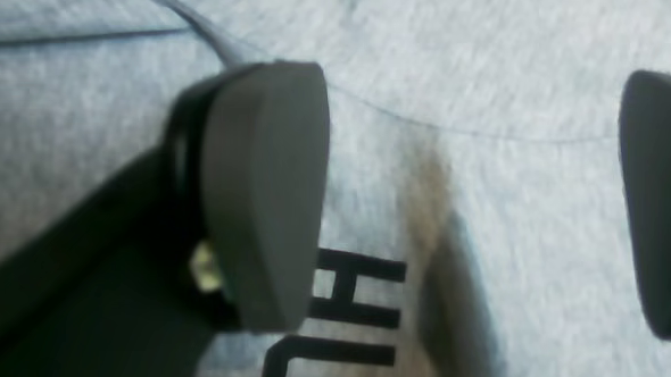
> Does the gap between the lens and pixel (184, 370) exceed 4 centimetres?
Yes
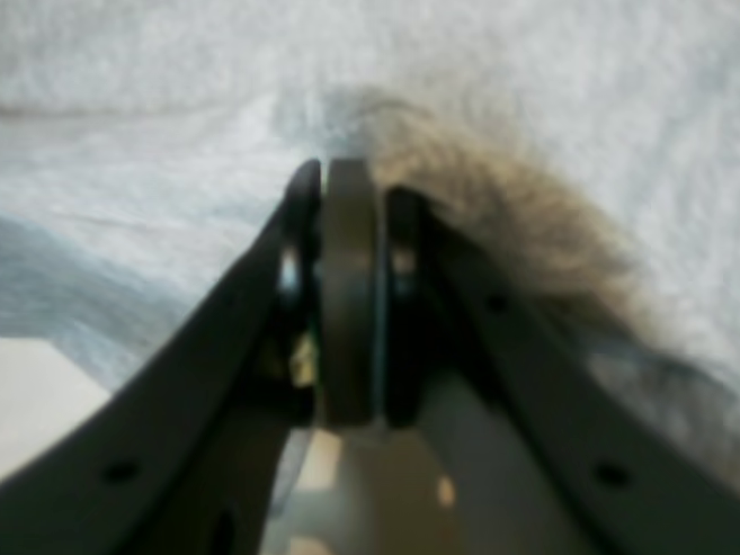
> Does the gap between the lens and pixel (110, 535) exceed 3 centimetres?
Yes
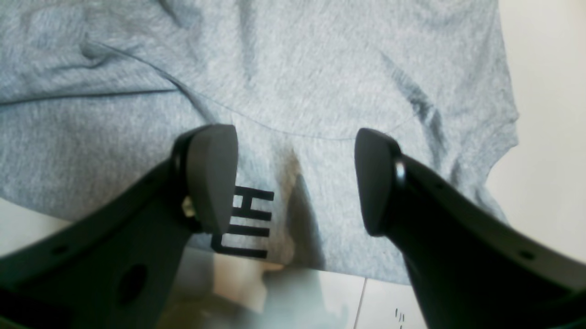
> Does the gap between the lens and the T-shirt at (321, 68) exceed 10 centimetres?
Yes
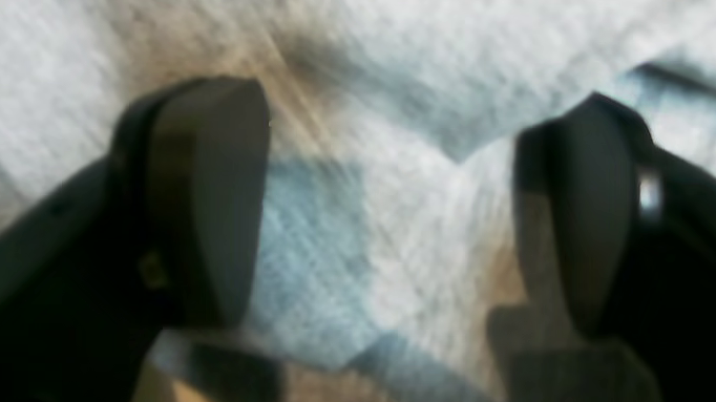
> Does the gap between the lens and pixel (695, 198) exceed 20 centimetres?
No
